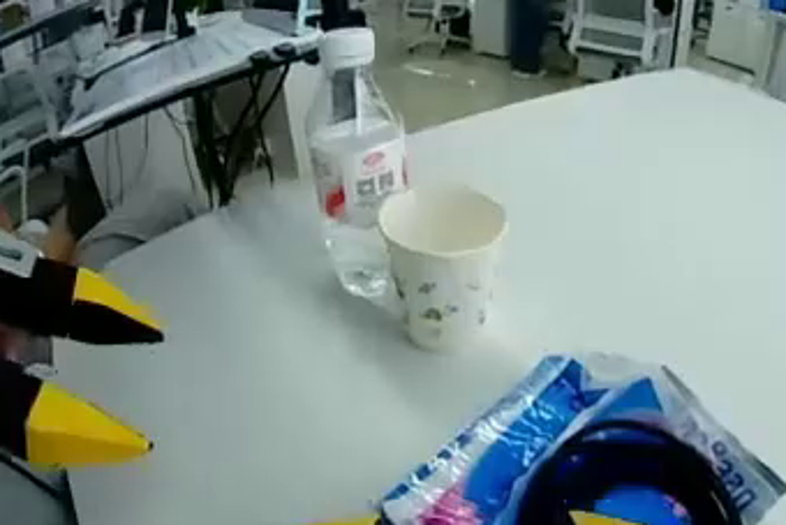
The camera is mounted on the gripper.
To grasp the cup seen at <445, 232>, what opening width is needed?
Maybe 5.4 centimeters.
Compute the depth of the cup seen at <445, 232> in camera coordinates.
29.3 centimeters or so.
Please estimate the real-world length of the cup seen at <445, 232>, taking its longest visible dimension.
It's about 9.7 centimeters long.
